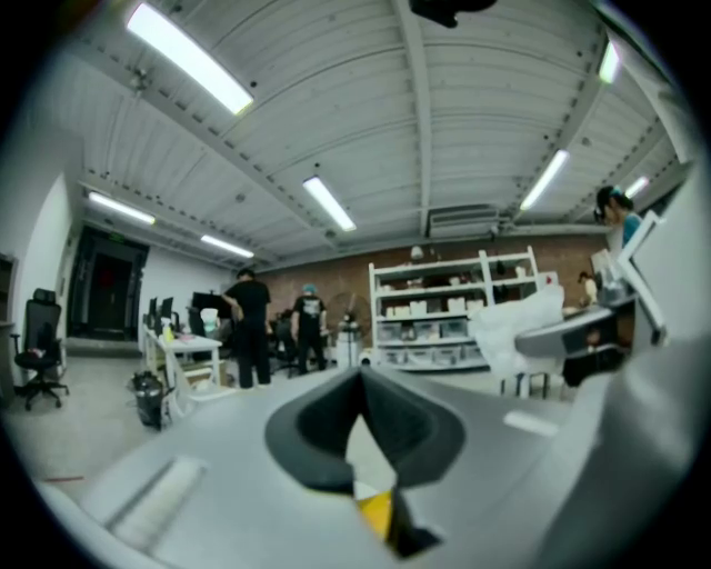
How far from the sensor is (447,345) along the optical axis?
2.440 m

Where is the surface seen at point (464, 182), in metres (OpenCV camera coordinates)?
(1.608, -1.511, 2.016)

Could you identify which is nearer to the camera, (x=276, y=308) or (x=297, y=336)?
(x=297, y=336)

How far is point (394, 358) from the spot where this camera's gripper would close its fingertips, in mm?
2768

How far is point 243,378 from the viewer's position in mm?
1787

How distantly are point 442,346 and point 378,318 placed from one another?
1.186 m

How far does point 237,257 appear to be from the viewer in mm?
4064

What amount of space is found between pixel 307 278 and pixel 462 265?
11.226 feet

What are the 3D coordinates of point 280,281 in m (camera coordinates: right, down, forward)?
(-2.094, -0.063, 4.355)

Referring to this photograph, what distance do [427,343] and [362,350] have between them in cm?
127.5

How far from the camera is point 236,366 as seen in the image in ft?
8.799

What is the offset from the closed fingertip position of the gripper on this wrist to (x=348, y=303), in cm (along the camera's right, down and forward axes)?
(-13.7, 24.5, 237.1)

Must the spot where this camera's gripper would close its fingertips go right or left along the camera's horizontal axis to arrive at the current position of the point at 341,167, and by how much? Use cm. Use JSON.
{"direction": "left", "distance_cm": 19.8}

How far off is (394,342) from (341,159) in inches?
107.15

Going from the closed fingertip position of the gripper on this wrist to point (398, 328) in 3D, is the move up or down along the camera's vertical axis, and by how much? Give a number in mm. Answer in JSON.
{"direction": "down", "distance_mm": 672}

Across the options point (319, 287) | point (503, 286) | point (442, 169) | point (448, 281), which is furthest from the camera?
point (319, 287)

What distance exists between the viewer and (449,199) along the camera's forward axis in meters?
2.435

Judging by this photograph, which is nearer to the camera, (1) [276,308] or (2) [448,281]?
(2) [448,281]

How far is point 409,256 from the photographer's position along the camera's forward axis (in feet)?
11.342

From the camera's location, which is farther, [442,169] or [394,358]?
[394,358]

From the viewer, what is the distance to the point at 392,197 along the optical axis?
242.8 cm

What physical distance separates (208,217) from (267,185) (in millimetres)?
1651

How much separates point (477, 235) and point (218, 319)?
19.092 feet

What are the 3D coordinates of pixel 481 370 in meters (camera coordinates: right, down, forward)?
(1.999, 1.393, 2.143)

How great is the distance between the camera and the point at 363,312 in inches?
102.70

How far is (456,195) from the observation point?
91.15 inches

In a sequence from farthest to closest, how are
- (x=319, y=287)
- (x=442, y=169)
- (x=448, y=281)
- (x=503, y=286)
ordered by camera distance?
1. (x=319, y=287)
2. (x=448, y=281)
3. (x=503, y=286)
4. (x=442, y=169)
